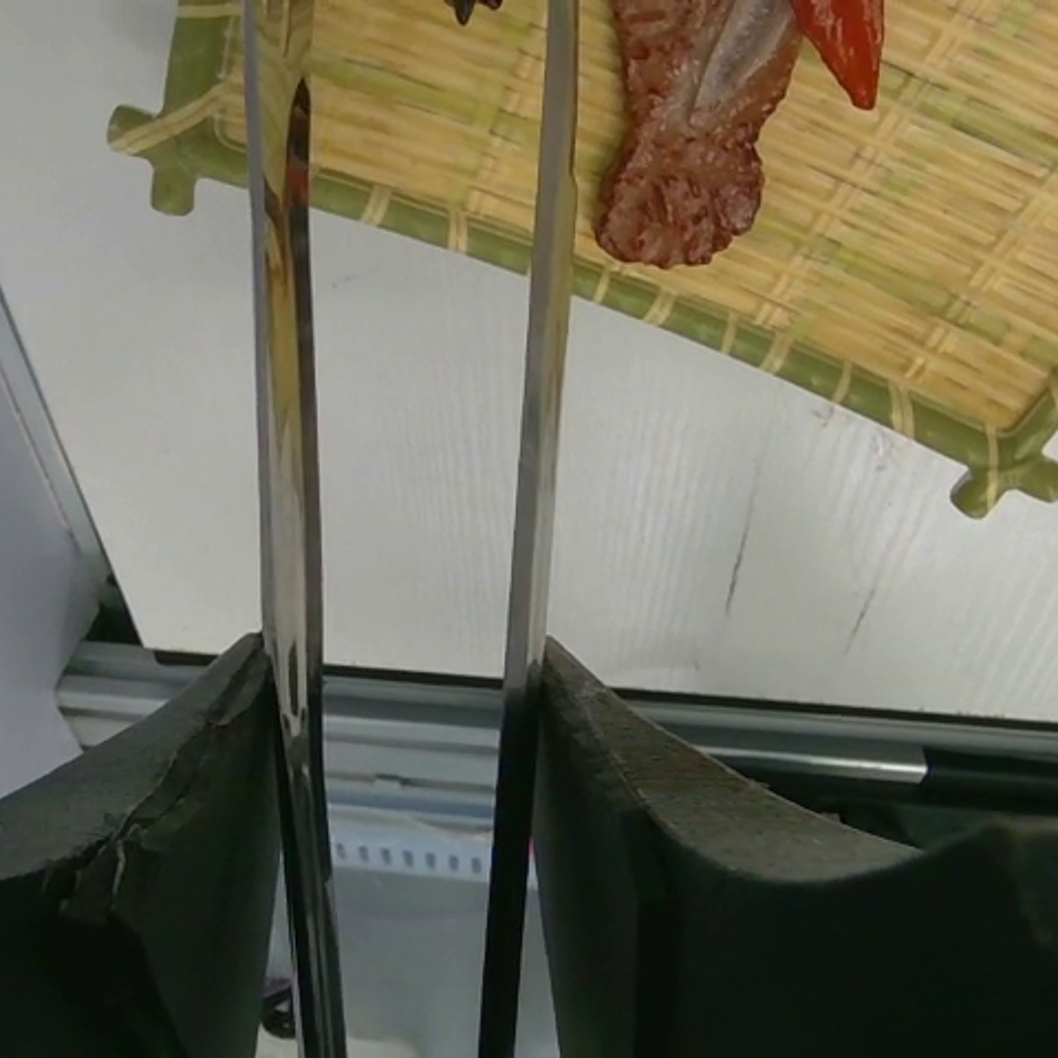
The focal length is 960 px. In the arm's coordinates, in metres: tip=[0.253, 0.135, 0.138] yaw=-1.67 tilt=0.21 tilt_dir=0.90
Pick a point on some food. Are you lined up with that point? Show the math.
Food: at (710, 49)
Spot straight below the gripper: (494, 285)
Gap right in the image ≈ 0.038 m
Gap up in the image ≈ 0.060 m
Image right, in the arm's axes = (cos(yaw), sin(yaw)) = (cos(-1.67), sin(-1.67)) = (-0.099, -0.995)
Image up, in the arm's axes = (-sin(yaw), cos(yaw)) = (0.995, -0.099)
Move = gap right * image right + gap up * image up = 0.038 * (-0.099, -0.995) + 0.060 * (0.995, -0.099) = (0.056, -0.044) m
Goal = tip + move = (0.253, 0.135) + (0.056, -0.044) = (0.309, 0.091) m
Length of the move = sqrt(0.056^2 + (-0.044)^2) = 0.071 m
Lined up (within 0.02 m)? 0.071 >= 0.02, so no
